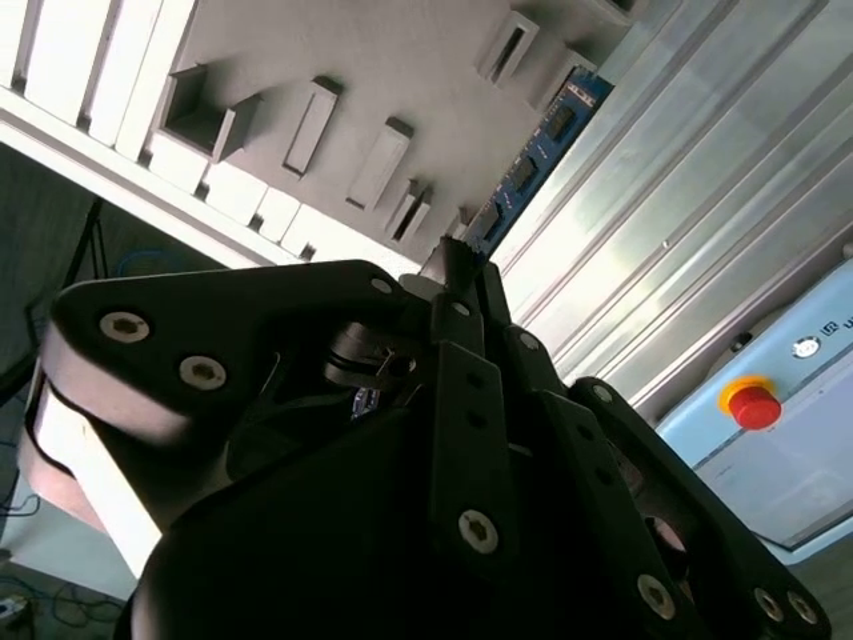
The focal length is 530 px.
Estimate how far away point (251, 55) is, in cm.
29.6
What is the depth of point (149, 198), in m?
0.356
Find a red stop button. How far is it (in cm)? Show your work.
Location: (753, 407)
Opposite edges: (737, 391), (771, 425)
Span in the image = √((771 - 737)² + (425 - 391)²) = 48 px
True span ≈ 3.1 cm
Depth = focal length × true span / span in the image = 530 × 3.1 / 48 = 34.2 cm
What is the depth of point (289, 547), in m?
0.061
